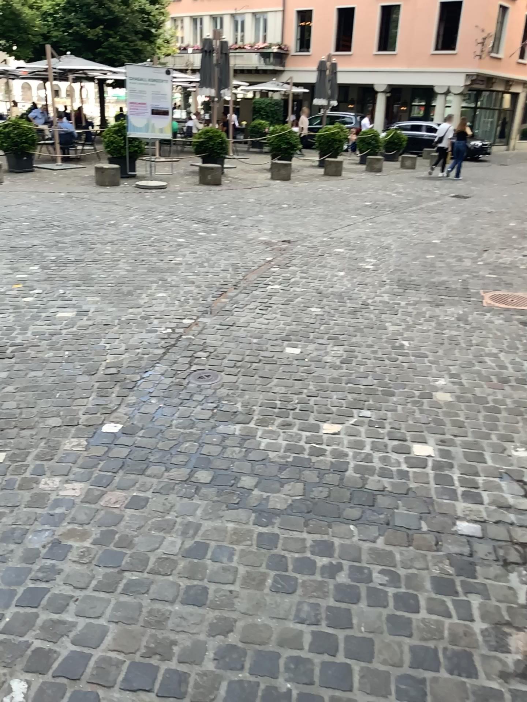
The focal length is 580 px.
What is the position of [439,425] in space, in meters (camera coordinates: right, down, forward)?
(0.94, 0.44, 3.11)

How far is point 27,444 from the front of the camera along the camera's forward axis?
9.23 ft

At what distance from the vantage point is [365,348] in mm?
4156

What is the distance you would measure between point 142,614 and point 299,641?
495mm

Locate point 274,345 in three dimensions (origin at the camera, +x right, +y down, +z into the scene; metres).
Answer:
(0.09, 0.02, 4.15)

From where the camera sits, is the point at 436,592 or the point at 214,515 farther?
the point at 214,515

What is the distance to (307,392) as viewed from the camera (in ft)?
11.3

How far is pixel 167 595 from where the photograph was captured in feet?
6.28

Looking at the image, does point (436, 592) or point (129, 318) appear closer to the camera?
point (436, 592)

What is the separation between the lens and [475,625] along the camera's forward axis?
6.01ft

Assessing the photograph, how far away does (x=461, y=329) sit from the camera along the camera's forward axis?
461 cm

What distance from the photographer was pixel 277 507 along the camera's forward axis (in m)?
2.40

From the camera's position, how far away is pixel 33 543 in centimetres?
214

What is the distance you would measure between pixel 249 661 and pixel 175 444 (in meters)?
1.30

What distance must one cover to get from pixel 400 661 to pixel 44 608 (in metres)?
1.11

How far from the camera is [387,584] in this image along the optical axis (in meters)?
1.99

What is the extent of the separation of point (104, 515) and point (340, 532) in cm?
93

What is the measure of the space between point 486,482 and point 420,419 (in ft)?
2.10

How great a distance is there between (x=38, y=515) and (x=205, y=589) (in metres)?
0.79

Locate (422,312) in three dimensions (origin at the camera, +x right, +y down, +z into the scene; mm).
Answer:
(1350, -259, 4910)

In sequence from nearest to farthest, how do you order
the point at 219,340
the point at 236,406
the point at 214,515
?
the point at 214,515
the point at 236,406
the point at 219,340

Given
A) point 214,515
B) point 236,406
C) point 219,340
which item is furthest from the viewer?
point 219,340
